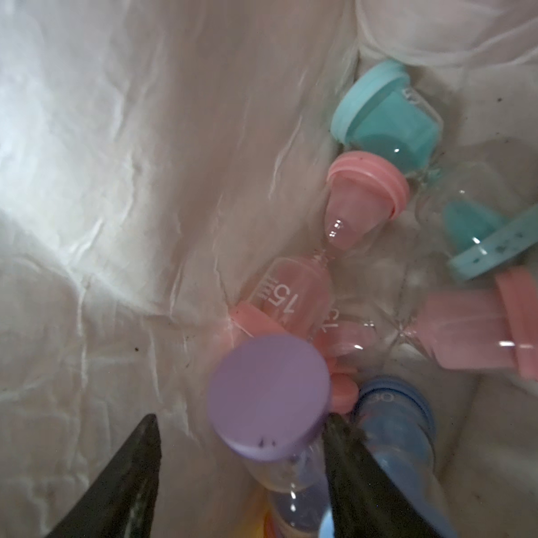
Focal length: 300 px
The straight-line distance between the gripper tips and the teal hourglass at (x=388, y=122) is 152 mm.
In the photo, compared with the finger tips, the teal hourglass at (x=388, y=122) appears higher.
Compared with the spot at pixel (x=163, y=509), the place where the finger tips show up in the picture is higher.
